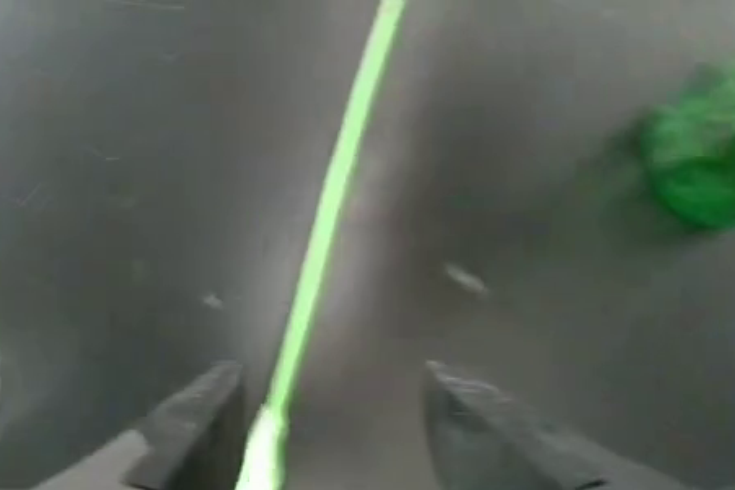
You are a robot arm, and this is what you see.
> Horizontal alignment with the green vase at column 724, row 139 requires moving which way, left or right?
Right for the green vase at column 724, row 139.
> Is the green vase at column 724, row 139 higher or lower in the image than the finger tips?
The green vase at column 724, row 139 is higher in the image.
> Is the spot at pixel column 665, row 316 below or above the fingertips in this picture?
In the picture, the spot at pixel column 665, row 316 is above the fingertips.
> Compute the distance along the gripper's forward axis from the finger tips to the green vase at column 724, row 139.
Approx. 102 millimetres.
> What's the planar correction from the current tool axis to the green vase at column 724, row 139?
You'd move 147 millimetres right and 45 millimetres up.
